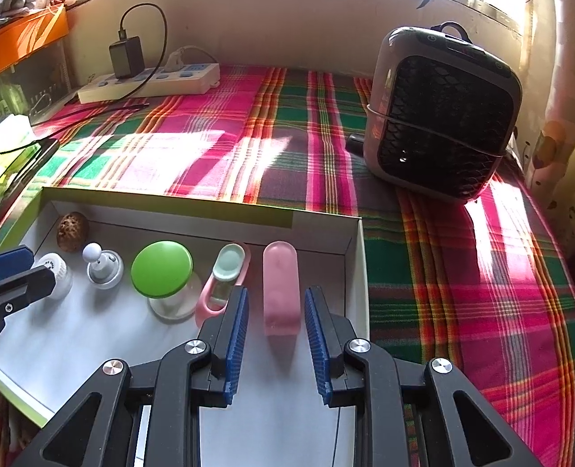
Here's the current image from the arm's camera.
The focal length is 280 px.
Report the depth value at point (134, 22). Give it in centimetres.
33.6
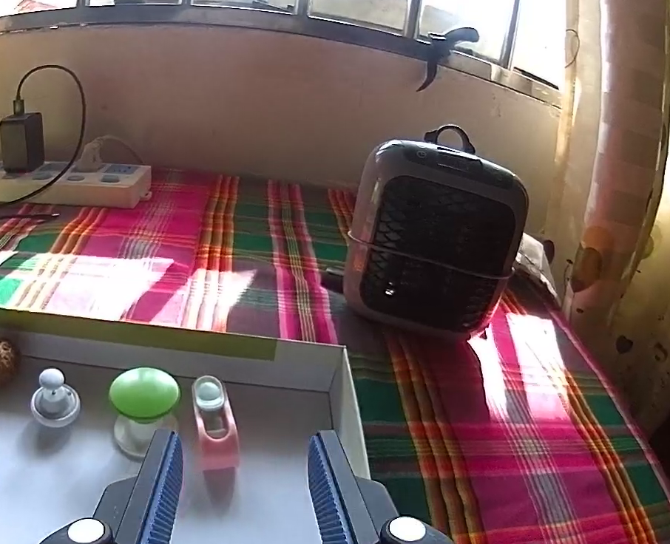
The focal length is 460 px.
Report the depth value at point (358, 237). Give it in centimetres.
31.5
